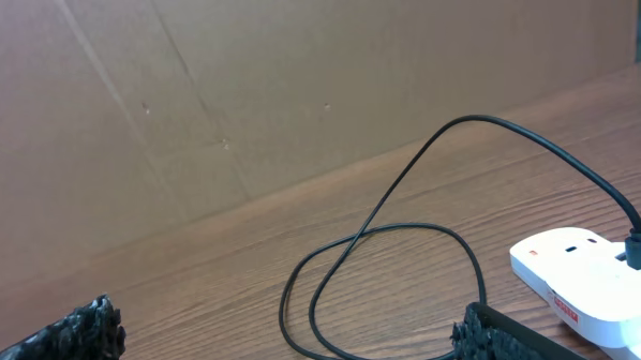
The left/right gap between the gripper fingers and the white adapter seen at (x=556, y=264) measures 199 millimetres right.
The remaining forward travel before the fingers are even with the white adapter is 145 millimetres.
